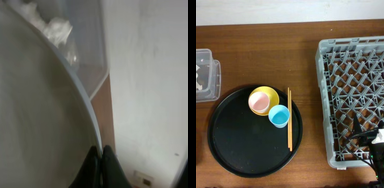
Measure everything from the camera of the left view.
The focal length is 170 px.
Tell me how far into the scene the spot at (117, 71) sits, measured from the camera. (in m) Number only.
0.660
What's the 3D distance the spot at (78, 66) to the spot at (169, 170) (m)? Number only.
0.833
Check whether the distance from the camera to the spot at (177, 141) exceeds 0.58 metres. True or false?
True.
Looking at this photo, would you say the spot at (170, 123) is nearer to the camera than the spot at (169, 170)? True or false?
True.
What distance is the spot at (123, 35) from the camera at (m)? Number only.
0.553
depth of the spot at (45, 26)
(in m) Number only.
0.296
